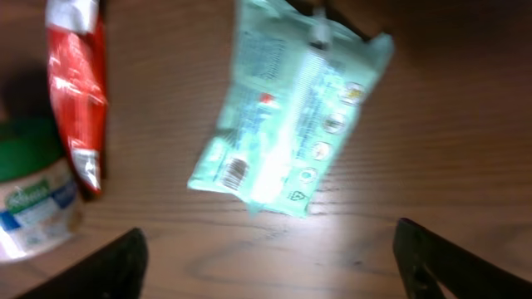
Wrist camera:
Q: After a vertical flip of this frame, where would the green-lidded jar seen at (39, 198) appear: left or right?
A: left
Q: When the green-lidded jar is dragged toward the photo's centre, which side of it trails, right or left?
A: left
